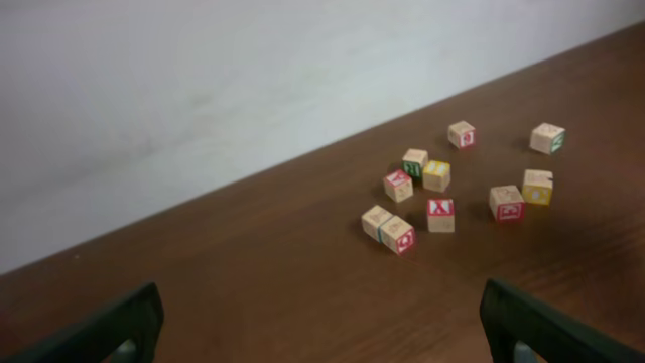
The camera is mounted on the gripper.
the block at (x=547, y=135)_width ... 4.5cm.
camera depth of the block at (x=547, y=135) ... 46.5cm.
